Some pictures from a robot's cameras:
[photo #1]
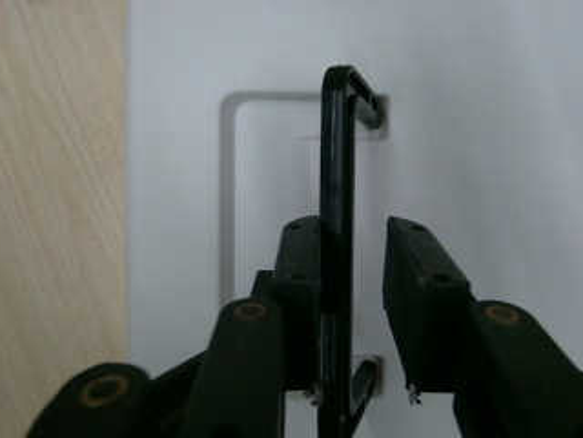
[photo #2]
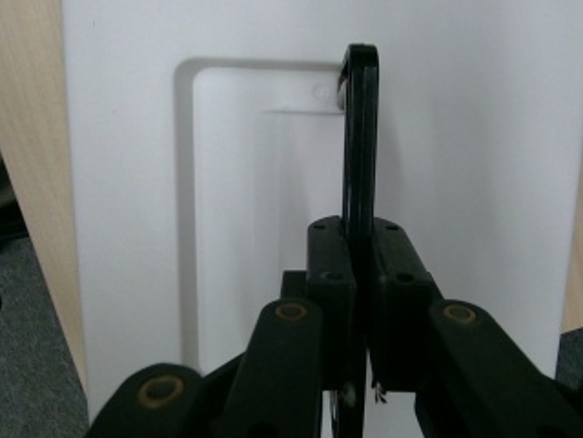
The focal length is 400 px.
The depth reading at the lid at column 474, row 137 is 119 millimeters.
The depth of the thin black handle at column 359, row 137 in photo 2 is 80 millimeters.
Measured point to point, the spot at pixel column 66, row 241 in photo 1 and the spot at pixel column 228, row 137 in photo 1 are 86 millimeters apart.
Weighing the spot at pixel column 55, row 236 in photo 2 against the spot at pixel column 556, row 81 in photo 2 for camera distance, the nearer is the spot at pixel column 556, row 81 in photo 2.
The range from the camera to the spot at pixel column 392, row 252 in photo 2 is 83 millimeters.
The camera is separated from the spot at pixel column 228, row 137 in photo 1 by 142 millimeters.
